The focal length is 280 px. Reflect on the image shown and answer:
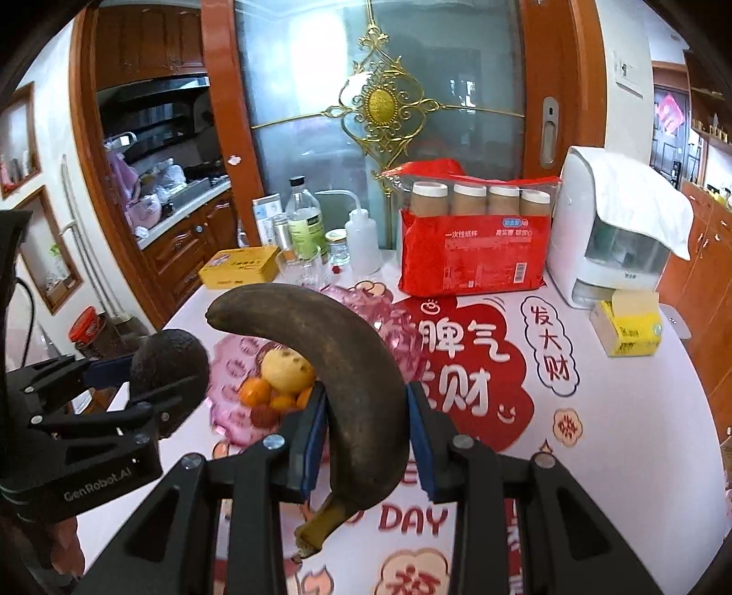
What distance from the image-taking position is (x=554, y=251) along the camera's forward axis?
0.452 meters

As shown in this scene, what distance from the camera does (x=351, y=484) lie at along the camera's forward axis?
0.091 m

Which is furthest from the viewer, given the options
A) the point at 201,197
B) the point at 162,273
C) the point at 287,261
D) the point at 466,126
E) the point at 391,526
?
the point at 201,197

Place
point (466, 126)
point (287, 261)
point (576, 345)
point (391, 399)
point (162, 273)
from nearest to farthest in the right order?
point (391, 399) < point (576, 345) < point (466, 126) < point (287, 261) < point (162, 273)

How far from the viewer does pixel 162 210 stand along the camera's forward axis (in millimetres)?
1098

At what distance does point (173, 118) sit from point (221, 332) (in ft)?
6.850

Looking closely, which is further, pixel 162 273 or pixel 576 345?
pixel 162 273

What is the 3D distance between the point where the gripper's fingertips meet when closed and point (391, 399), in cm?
2.7

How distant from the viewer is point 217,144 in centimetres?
162.0

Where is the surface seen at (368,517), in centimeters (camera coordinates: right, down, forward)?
(0.2, 21.1, 23.7)

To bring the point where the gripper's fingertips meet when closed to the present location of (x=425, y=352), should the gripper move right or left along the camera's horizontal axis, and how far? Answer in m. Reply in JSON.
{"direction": "right", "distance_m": 0.085}

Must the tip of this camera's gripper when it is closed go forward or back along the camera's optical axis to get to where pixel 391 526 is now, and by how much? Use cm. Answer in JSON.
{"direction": "forward", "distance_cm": 9.8}

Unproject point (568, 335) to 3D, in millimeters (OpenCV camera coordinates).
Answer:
(346, 35, 389)

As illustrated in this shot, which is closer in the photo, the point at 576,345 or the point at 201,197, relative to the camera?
the point at 576,345

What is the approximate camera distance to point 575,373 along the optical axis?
0.332 meters

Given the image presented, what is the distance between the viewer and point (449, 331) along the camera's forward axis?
42.9 cm

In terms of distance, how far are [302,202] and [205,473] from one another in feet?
1.777

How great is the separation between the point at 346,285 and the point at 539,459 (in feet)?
1.642

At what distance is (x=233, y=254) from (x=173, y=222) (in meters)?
0.941

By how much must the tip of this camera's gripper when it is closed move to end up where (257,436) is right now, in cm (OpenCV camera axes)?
(-12.0, 9.6, 13.9)

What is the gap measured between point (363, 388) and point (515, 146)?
1.951 ft

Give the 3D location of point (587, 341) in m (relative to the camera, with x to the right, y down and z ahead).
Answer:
(0.381, 0.046, 0.372)

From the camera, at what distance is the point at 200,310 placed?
0.530m

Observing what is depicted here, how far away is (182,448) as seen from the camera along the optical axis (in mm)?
297

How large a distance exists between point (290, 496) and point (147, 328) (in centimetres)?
156.6

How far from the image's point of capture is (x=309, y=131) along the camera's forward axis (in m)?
0.514

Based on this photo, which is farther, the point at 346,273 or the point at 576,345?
the point at 346,273
